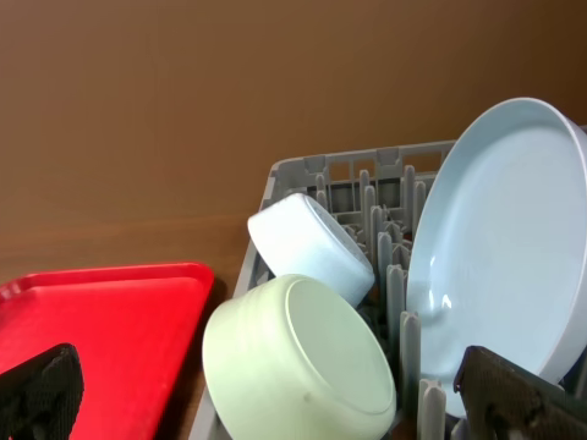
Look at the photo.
Measured from the camera, the closer of the surface at <159, 292> and the surface at <526, 237> is the surface at <526, 237>.
The estimated depth of the surface at <127, 396> from the camera is 32.5 centimetres.
Relative to the camera, the surface at <240, 362> sits at a depth of 18.3 centimetres.
The surface at <69, 20> is at a depth of 52.9 centimetres.
Measured from the camera, the surface at <70, 269> is 54.2 centimetres away.
